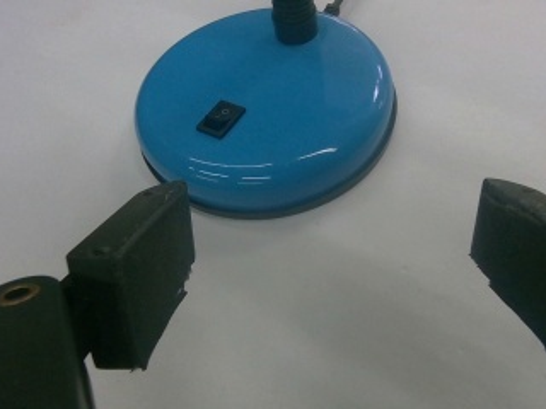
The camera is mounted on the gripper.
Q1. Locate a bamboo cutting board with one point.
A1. Not in the image.

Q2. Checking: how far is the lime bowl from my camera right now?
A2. No lime bowl in view.

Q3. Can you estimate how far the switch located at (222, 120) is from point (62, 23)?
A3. 20.8cm.

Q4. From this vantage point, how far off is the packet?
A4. No packet in this image.

